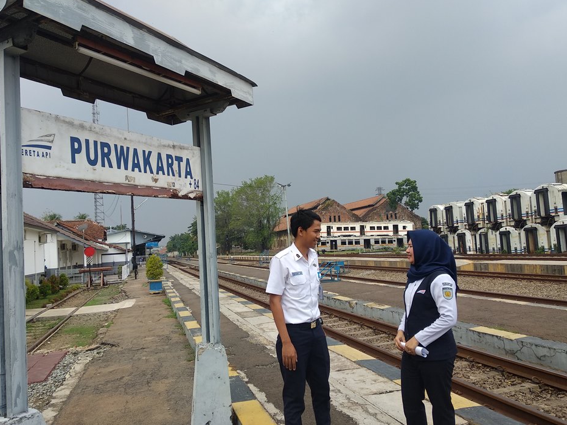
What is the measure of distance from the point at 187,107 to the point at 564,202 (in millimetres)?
26133

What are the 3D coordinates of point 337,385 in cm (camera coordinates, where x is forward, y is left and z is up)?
(470, -61, -198)

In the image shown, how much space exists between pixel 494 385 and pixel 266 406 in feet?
9.44

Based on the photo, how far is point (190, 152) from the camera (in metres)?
3.63

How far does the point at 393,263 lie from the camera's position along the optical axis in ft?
77.7

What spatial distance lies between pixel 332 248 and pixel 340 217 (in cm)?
746

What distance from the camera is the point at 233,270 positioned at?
32.9 metres

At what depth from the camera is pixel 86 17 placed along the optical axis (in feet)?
8.30

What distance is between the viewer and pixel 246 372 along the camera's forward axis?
18.0 feet

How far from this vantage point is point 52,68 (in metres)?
3.24

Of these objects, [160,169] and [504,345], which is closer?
[160,169]

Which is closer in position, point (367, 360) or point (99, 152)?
point (99, 152)

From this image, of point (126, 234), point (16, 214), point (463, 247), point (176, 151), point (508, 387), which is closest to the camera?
point (16, 214)

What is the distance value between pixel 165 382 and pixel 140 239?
5137 cm

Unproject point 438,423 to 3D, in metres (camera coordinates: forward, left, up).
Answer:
(2.64, -0.99, -1.35)

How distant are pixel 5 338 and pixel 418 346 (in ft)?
8.02

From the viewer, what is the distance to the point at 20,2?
220cm

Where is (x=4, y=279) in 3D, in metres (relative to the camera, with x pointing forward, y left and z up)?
(2.27, 1.55, -0.38)

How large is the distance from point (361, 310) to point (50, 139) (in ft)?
27.9

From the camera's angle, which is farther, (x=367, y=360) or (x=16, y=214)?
(x=367, y=360)

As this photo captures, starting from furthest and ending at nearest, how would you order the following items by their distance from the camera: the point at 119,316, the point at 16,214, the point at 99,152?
the point at 119,316 > the point at 99,152 > the point at 16,214

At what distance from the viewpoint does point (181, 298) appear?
1517cm

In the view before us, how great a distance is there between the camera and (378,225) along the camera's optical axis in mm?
61680
